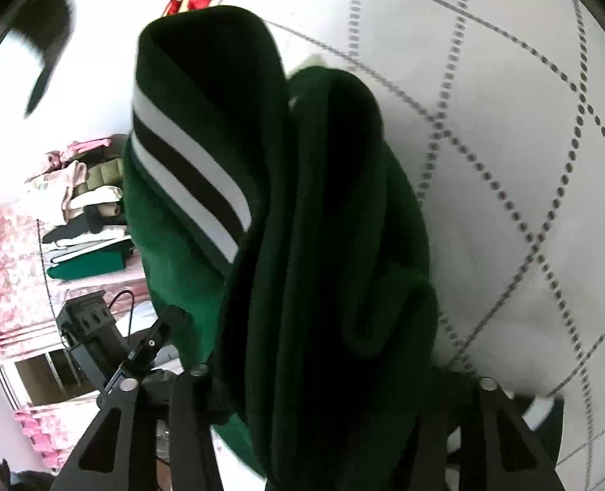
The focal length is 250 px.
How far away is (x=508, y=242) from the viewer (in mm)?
62

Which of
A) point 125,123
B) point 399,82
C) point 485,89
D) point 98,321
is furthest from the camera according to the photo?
point 125,123

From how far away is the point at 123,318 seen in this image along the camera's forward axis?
4.684 feet

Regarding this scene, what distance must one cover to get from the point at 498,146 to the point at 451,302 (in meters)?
0.06

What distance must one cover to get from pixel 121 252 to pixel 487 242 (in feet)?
5.87

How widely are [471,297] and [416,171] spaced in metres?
0.05

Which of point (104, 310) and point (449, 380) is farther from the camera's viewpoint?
point (104, 310)

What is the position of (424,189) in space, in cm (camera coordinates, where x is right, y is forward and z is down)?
(4.6, 8.5, -2.1)

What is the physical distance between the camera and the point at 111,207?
1.23 metres

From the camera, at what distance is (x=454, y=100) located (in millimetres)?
65

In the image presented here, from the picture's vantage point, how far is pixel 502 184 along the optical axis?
0.06 m

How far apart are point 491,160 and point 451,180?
18 millimetres

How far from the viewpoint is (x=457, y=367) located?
8.3cm

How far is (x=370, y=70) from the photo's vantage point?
0.282ft

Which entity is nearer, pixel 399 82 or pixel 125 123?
pixel 399 82

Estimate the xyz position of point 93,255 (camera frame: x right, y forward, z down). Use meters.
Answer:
(-1.343, 1.181, 0.045)

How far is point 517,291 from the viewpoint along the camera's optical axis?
0.201 feet

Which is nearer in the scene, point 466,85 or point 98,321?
point 466,85

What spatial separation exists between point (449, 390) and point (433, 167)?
0.08 metres

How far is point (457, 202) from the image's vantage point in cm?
7.5

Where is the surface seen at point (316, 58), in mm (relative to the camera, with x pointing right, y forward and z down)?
(7, 107, -102)

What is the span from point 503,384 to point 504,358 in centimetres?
1.4

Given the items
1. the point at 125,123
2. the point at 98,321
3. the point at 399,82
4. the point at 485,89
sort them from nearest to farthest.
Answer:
the point at 485,89 → the point at 399,82 → the point at 98,321 → the point at 125,123
